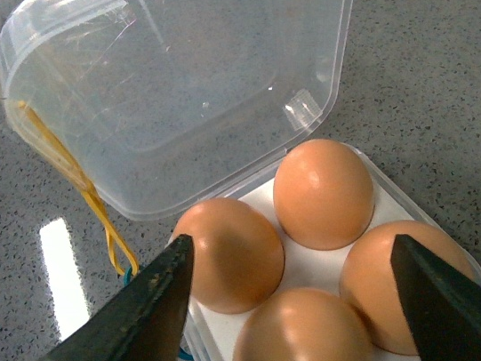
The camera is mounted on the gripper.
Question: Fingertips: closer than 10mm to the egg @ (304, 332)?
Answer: no

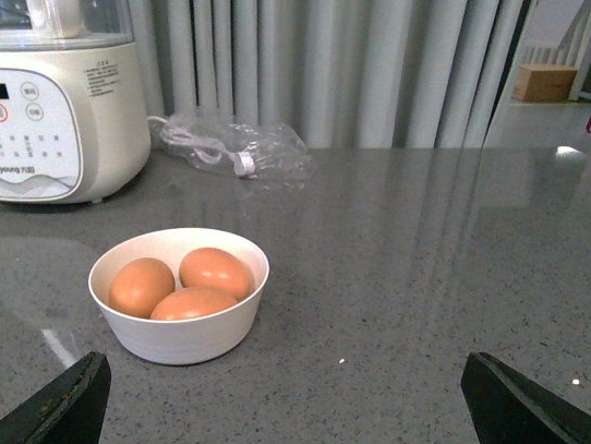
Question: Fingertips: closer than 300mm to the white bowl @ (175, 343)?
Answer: yes

